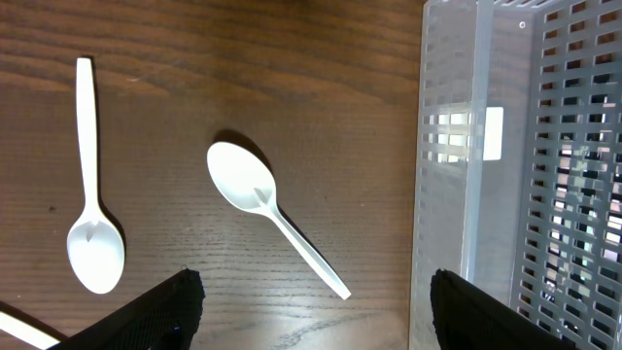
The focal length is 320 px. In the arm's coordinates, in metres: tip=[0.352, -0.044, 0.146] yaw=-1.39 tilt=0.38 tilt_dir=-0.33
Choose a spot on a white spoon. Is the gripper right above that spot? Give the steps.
White spoon: pixel (243, 178)
Going straight down, the gripper lands at: (274, 196)
Offset right in the image ≈ -0.022 m
Offset up in the image ≈ 0.013 m
Image right, in the arm's axes = (cos(yaw), sin(yaw)) = (cos(-1.39), sin(-1.39)) = (0.180, -0.984)
Image up, in the arm's axes = (-sin(yaw), cos(yaw)) = (0.984, 0.180)
Move = offset right * image right + offset up * image up = -0.022 * (0.180, -0.984) + 0.013 * (0.984, 0.180) = (0.009, 0.024) m
Target = tip + move = (0.352, -0.044) + (0.009, 0.024) = (0.361, -0.020) m
Length of the move = sqrt(0.009^2 + 0.024^2) = 0.026 m
Lined up (within 0.02 m)? 0.026 >= 0.02, so no
